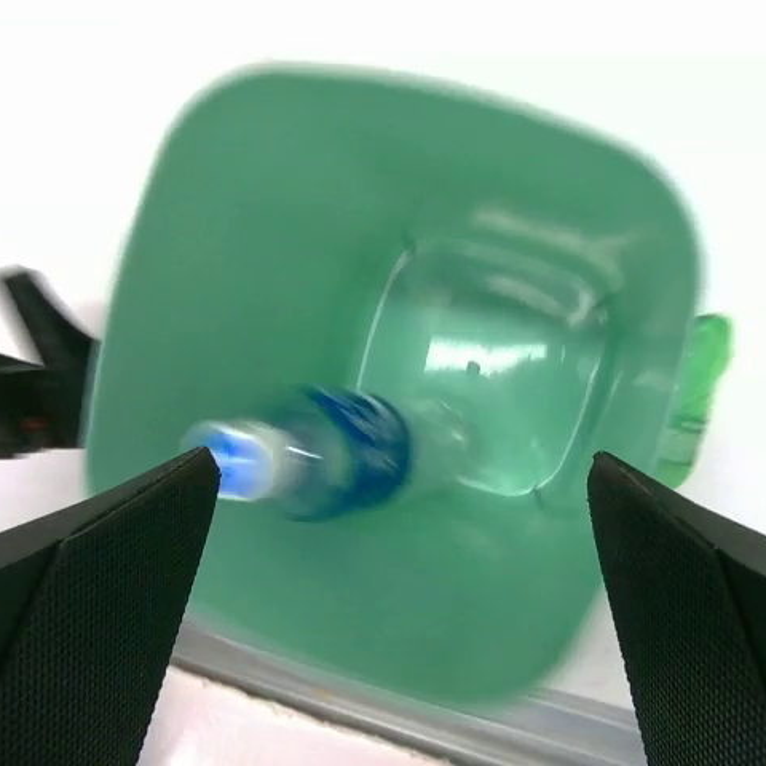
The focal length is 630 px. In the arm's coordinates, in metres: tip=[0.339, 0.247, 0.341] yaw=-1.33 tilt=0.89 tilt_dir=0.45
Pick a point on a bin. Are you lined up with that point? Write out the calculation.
Bin: at (396, 623)
Spot straight below the gripper: (529, 407)
Gap right in the picture ≈ -0.033 m
Gap up in the picture ≈ -0.080 m
Picture right, in the arm's axes = (cos(yaw), sin(yaw)) = (cos(-1.33), sin(-1.33)) = (0.238, -0.971)
Picture up, in the arm's axes = (-sin(yaw), cos(yaw)) = (0.971, 0.238)
Move = gap right × picture right + gap up × picture up = -0.033 × (0.238, -0.971) + (-0.080) × (0.971, 0.238) = (-0.086, 0.013) m
New position = tip + move = (0.339, 0.247) + (-0.086, 0.013) = (0.253, 0.260) m
Length of the move = √((-0.086)² + 0.013²) = 0.087 m
Lined up (within 0.02 m)? 0.087 ≥ 0.02, so no
